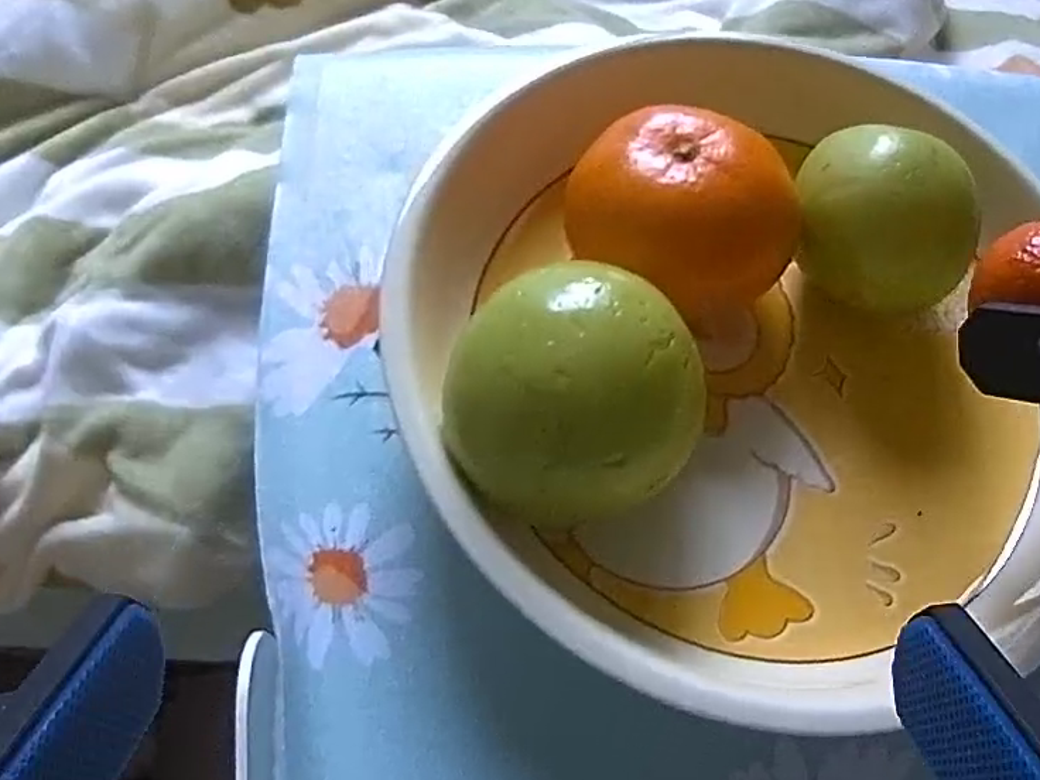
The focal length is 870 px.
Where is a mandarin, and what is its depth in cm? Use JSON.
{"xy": [676, 195], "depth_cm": 19.4}
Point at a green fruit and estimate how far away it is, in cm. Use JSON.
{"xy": [574, 380], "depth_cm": 16.2}
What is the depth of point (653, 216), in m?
0.195
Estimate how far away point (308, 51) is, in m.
0.561
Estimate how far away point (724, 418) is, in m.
0.215
